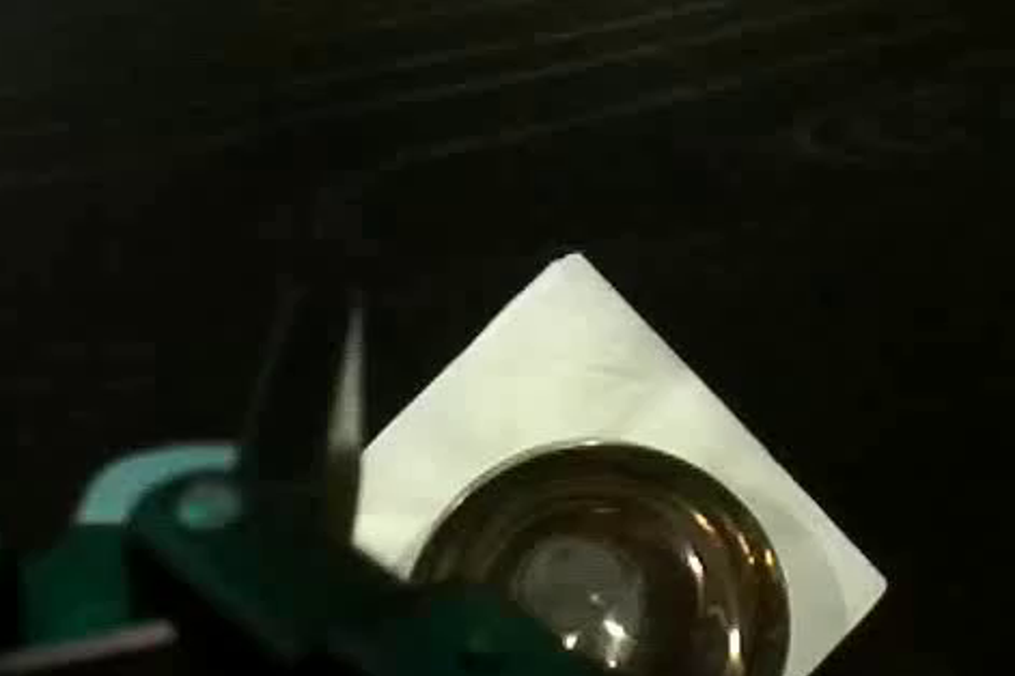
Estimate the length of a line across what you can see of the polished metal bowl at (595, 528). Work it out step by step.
Real size ≈ 11.3 cm
Edges: (476, 482), (788, 640)
Size in the image = √((788 - 476)² + (640 - 482)²) = 350 px
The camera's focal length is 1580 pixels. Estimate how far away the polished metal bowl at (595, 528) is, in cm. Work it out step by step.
Distance from the camera = focal length × real size / size in the image = 1580 × 11.3 / 350 = 51.0 cm
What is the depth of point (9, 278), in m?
0.512
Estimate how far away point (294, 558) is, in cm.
11.0
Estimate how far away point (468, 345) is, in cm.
53.1
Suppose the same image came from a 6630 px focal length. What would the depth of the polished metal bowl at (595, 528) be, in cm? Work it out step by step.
Distance from the camera = focal length × real size / size in the image = 6630 × 11.3 / 350 = 214.1 cm
